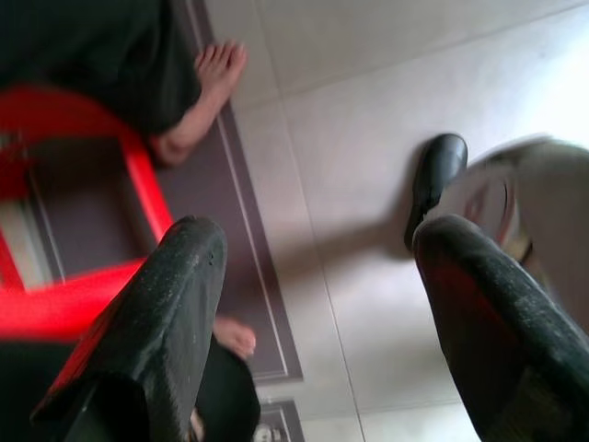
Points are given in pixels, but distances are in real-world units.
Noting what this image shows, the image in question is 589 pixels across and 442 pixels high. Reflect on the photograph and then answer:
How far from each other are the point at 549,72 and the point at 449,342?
638 millimetres

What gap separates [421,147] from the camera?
1.976 feet

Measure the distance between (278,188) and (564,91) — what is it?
467mm

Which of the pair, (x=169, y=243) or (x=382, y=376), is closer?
(x=169, y=243)

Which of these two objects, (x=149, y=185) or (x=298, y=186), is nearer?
(x=149, y=185)

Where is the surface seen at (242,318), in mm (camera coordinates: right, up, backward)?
(-106, -187, -705)

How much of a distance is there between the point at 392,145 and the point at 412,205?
0.106 m

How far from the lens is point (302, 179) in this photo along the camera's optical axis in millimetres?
641

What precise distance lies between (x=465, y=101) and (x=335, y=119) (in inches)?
8.04

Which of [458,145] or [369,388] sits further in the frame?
[369,388]

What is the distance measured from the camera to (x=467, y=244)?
7.9cm

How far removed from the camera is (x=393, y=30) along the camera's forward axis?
0.583m

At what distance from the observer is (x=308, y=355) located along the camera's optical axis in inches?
27.60

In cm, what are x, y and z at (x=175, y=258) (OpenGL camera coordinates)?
(-2.4, -0.8, -7.4)

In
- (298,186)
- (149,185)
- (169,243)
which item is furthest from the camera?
(298,186)

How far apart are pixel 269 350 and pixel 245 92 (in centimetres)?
47.3

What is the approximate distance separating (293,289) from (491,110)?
1.449 feet

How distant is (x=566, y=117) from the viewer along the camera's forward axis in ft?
1.853

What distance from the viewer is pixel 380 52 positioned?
591 mm

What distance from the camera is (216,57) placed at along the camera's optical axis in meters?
0.605

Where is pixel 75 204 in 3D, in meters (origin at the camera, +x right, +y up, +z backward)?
(-0.465, 0.030, -0.771)

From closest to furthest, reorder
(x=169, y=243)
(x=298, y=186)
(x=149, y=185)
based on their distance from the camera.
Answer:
(x=169, y=243) → (x=149, y=185) → (x=298, y=186)

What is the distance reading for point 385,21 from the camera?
0.583 metres
